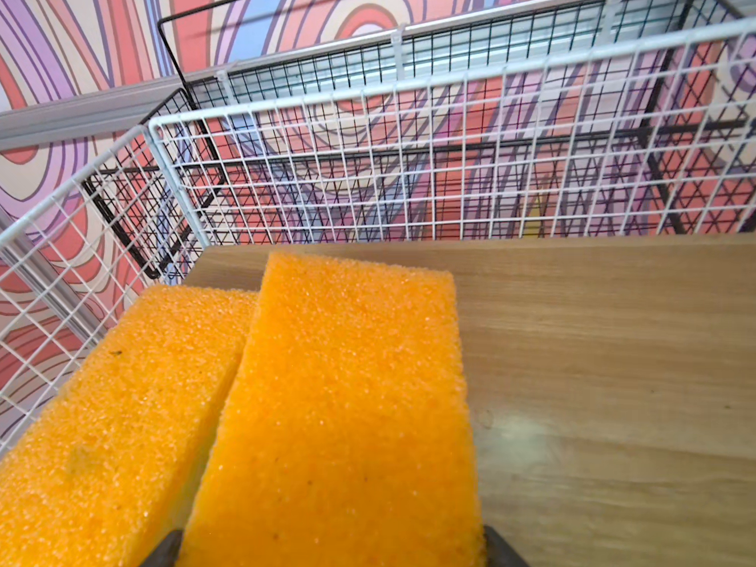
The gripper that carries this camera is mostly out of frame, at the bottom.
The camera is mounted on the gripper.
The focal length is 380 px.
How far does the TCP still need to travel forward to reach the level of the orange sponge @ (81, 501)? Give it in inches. About 0.7 in
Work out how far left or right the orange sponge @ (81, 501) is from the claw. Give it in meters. Left 0.075 m
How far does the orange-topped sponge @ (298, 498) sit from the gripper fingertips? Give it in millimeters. About 15 mm
